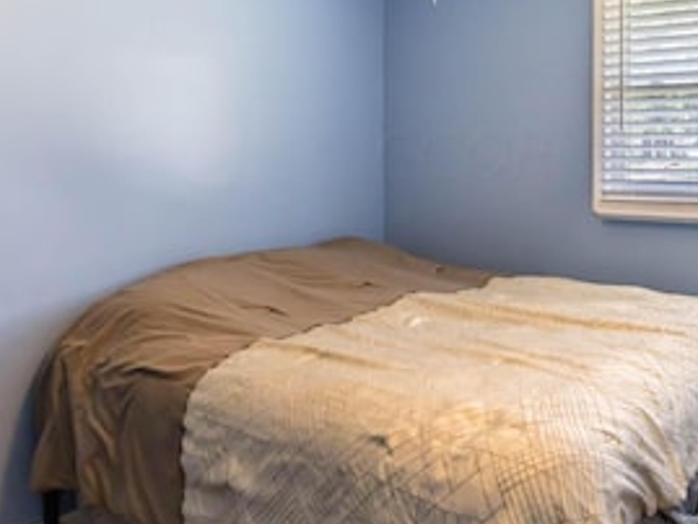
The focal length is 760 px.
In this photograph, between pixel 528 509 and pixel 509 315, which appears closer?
pixel 528 509

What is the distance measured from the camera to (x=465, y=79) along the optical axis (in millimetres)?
3433

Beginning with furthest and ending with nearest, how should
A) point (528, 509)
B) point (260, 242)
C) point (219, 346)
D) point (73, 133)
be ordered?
point (260, 242) > point (73, 133) > point (219, 346) > point (528, 509)

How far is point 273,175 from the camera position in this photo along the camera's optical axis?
3.42m

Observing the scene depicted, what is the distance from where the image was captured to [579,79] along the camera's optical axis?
302 centimetres

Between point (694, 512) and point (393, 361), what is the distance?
2.72ft

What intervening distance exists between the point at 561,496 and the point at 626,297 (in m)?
1.33

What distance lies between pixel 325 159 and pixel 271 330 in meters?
1.34

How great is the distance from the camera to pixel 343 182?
3705 mm

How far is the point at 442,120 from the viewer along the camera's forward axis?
357 centimetres

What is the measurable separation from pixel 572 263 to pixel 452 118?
911 millimetres

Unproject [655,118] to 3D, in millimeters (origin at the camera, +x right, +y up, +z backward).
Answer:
(1198, 559, -2777)

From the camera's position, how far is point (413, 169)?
373 centimetres

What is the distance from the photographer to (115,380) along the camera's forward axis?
2.43m

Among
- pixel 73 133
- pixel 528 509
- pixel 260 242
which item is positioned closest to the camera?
pixel 528 509

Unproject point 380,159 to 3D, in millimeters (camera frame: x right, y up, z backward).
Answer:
(167, 518, -3848)

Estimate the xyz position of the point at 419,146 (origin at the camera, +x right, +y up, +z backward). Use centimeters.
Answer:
(35, 56, -369)

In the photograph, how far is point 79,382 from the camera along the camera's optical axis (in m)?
2.60

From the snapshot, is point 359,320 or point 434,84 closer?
point 359,320

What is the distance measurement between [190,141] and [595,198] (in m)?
1.61

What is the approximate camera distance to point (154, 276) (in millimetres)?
3030

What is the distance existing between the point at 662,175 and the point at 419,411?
1630 millimetres

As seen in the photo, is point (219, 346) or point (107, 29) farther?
point (107, 29)
